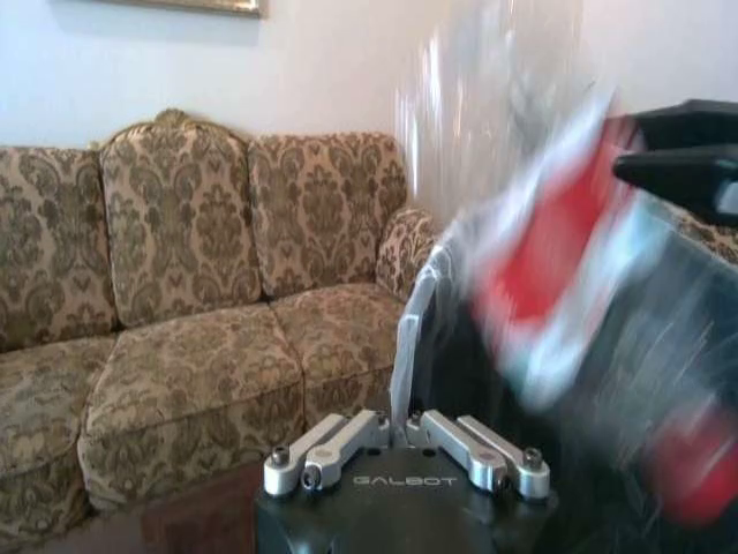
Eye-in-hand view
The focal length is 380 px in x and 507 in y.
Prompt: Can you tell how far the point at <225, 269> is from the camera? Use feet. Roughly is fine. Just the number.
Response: 5

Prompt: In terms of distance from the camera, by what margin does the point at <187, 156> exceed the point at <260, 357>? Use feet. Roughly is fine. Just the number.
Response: 1

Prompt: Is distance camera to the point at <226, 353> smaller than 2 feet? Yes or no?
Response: no

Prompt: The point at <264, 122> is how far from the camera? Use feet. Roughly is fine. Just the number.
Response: 6

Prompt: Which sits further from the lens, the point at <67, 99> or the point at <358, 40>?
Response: point at <358, 40>

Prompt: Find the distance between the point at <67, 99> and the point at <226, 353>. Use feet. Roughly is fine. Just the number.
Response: 4

